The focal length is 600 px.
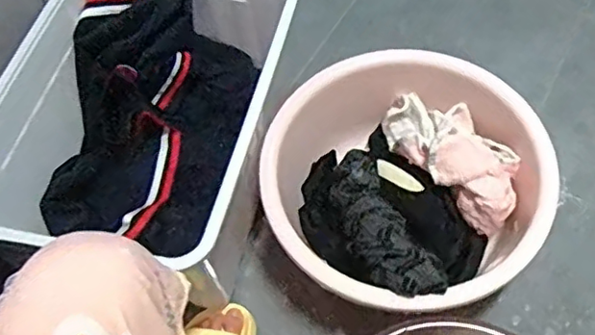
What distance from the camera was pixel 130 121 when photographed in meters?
0.893

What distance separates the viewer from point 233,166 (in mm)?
658

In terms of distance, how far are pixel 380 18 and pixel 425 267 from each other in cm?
56.2

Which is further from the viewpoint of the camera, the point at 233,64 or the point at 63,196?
the point at 233,64

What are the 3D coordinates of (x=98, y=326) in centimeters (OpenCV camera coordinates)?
(-13.0, 10.4, 40.4)

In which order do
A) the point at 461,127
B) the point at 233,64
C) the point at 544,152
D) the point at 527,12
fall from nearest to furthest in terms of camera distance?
1. the point at 544,152
2. the point at 461,127
3. the point at 233,64
4. the point at 527,12

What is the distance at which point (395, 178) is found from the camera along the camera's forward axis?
85.4cm

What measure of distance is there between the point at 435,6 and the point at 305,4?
0.247 metres

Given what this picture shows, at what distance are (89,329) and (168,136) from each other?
551mm

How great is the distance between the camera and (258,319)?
2.814 feet

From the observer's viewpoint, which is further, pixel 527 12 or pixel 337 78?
pixel 527 12

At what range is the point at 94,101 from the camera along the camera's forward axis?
0.868m

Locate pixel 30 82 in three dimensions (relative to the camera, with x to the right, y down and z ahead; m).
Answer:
(-0.340, -0.109, 0.781)

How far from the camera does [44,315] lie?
1.315 feet

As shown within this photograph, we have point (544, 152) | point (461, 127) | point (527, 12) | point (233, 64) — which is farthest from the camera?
point (527, 12)

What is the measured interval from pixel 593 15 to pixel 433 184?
20.76 inches

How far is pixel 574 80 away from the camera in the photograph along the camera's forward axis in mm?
1006

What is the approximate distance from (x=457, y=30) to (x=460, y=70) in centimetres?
30.5

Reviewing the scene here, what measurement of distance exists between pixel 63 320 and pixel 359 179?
500 millimetres

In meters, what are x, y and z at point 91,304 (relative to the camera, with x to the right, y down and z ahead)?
(-0.135, 0.090, 0.403)

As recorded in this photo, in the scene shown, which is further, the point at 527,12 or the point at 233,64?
the point at 527,12

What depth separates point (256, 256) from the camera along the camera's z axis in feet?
2.897

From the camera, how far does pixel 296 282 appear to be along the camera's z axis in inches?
33.94
